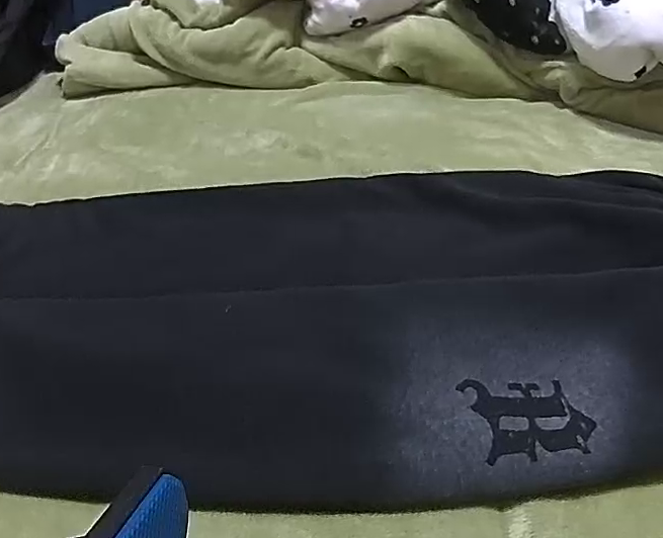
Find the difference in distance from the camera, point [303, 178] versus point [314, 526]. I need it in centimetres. 31.7
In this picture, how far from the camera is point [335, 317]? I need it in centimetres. 37.3
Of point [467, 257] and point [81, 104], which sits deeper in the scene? point [81, 104]
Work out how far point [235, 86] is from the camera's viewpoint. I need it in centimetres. 85.2
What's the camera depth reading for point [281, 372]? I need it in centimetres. 33.9
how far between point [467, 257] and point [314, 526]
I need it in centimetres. 24.2
